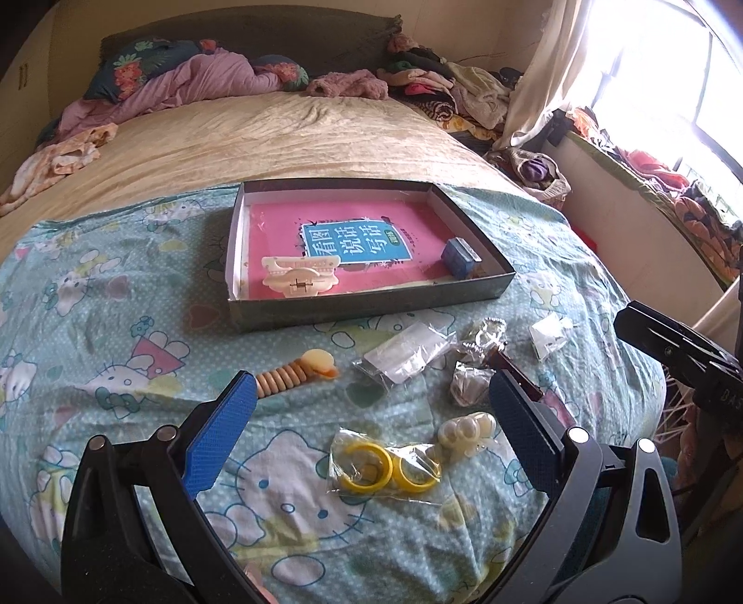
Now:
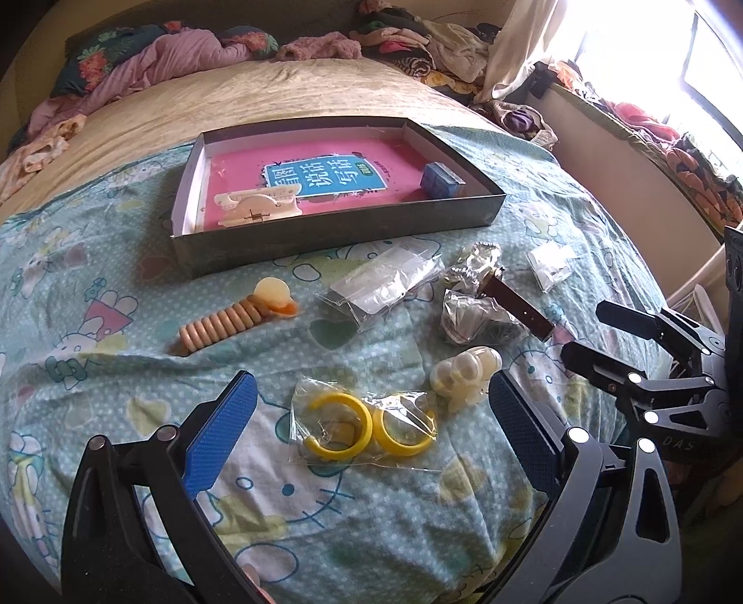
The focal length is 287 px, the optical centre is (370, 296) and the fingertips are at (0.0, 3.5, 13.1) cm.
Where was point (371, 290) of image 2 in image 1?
[398, 364]
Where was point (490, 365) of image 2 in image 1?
[486, 427]
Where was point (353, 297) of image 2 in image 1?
[384, 369]
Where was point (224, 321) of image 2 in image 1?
[276, 379]
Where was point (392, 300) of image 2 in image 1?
[414, 373]
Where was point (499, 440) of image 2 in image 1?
[489, 483]
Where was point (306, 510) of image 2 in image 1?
[335, 530]
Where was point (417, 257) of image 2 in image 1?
[436, 334]
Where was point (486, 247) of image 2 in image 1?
[494, 323]
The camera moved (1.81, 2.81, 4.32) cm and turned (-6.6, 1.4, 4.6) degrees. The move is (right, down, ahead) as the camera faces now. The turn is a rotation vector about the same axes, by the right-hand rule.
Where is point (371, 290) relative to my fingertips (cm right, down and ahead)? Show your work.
Match in image 1: (398, 364)
Lens distortion: small
Without the rotation = (398, 364) rotated by (6.6, -1.4, -4.6) degrees = (394, 328)
Parallax in y = 328 - 290 = 38 px
Pixels from centre = 328 - 296 = 32 px
Depth = (focal length * move down - pixels from centre * move ahead) / parallax = (287 * 2.81 - 32 * 4.32) / 38 = (806.47 - 138.24) / 38 = 668.23 / 38 = 17.6 cm
Right of the camera = (x - centre x) * depth / focal length = (371 - 370) * 17.6 / 287 = 0.1 cm
Down from the camera = (y - centre y) * depth / focal length = (290 - 296) * 17.6 / 287 = -0.4 cm
Offset = (right, down, depth) - fingertips = (0.1, -0.4, 17.6) - (0.0, 3.5, 13.1) = (0.1, -3.9, 4.5) cm
Between the fingers? no
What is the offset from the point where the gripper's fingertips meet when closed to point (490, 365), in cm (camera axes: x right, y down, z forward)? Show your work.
Match in image 1: (486, 427)
Lens distortion: too large to triangulate
Estimated depth ≈ 15.1 cm
Right of the camera ≈ 6.9 cm
Down from the camera ≈ 4.0 cm
Offset = (right, down, depth) - fingertips = (6.9, 4.0, 15.1) - (0.0, 3.5, 13.1) = (6.9, 0.5, 2.0) cm
Between the fingers? no
